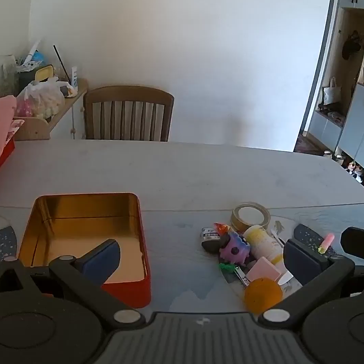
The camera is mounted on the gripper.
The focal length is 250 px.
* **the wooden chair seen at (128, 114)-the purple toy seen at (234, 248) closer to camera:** the purple toy
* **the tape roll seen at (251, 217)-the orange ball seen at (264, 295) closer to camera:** the orange ball
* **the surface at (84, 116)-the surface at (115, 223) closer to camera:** the surface at (115, 223)
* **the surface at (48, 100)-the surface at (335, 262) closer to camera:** the surface at (335, 262)
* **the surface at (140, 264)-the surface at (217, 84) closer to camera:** the surface at (140, 264)
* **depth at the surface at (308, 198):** 576 millimeters
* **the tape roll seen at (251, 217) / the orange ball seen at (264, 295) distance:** 188 millimeters
